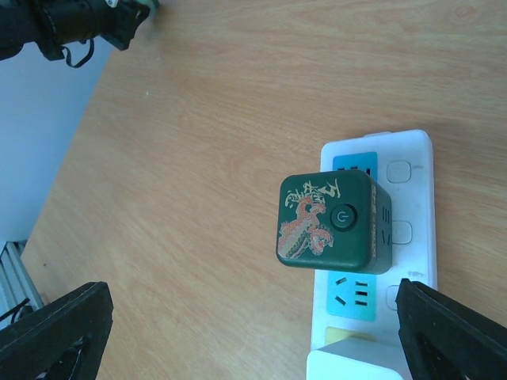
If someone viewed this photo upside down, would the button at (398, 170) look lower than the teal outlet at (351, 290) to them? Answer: yes
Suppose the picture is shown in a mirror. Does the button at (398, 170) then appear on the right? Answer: no
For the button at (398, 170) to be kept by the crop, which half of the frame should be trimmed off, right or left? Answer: left
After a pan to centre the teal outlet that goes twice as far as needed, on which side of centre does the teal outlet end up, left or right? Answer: left
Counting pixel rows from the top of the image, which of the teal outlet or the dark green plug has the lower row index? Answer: the dark green plug
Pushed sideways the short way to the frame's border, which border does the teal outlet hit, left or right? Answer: right
